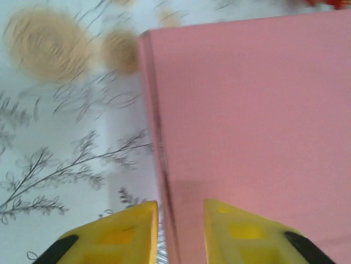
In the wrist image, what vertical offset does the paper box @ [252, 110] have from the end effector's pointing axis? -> Jog 27 millimeters up.
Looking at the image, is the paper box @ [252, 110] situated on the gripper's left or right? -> Right.
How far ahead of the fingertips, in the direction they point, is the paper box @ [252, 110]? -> Looks like 55 millimeters.
